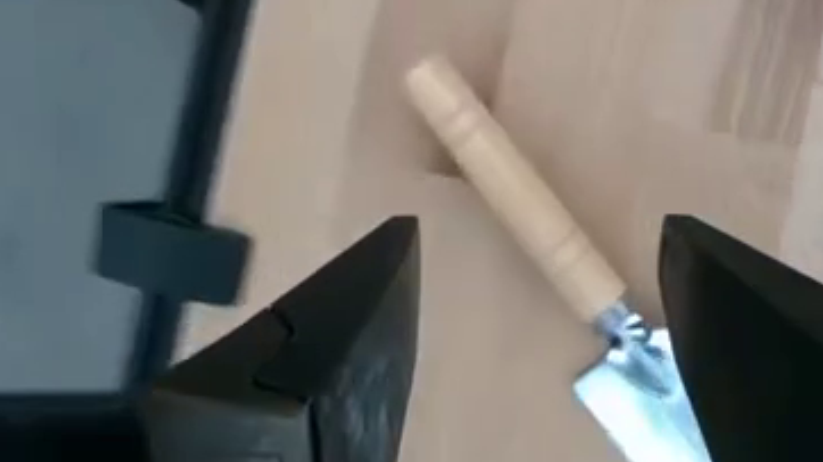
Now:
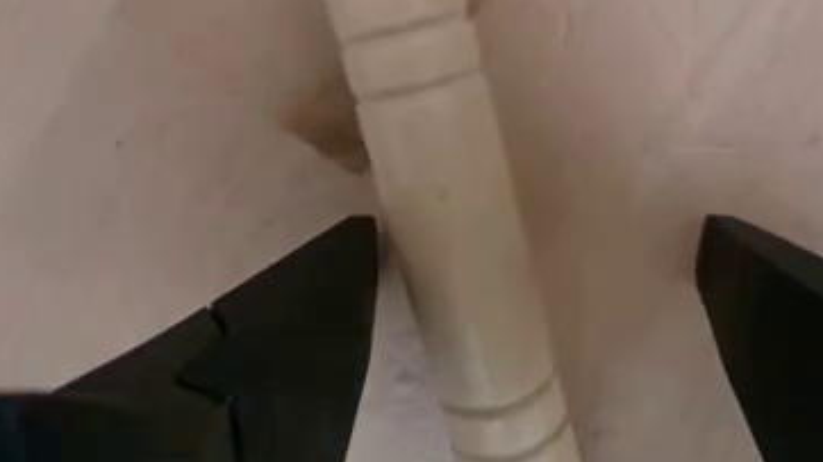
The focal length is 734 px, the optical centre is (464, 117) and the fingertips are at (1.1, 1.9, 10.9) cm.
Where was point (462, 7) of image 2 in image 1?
[475, 101]
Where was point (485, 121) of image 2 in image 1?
[502, 140]
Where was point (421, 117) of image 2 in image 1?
[474, 149]
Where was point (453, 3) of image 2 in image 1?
[470, 101]
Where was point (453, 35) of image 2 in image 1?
[473, 113]
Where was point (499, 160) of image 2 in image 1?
[519, 157]
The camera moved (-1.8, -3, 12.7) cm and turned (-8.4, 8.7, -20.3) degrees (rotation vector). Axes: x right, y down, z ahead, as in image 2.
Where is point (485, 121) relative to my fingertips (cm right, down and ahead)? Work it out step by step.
Match in image 1: (502, 140)
Lens distortion: small
With the camera's turn undone = (502, 140) rotated by (8.4, -8.7, 20.3) degrees = (401, 26)
Parallax in y = 26 - 121 = -95 px
Pixels from centre = 26 - 117 = -91 px
Depth = (focal length · move down - pixels from centre · move ahead) / parallax = (734 · (-3) - (-91) · 12.7) / (-95) = (-2202 - (-1155.7)) / (-95) = -1046.3 / (-95) = 11.0 cm
Right of the camera = (x - centre x) · depth / focal length = (485 - 464) · 11.0 / 734 = 0.3 cm
Down from the camera = (y - centre y) · depth / focal length = (121 - 117) · 11.0 / 734 = 0.1 cm
From the fingertips = (right, down, depth) - fingertips = (0.3, 0.1, 11.0) - (1.1, 1.9, 10.9) = (-0.8, -1.8, 0.1) cm
Between the fingers? maybe
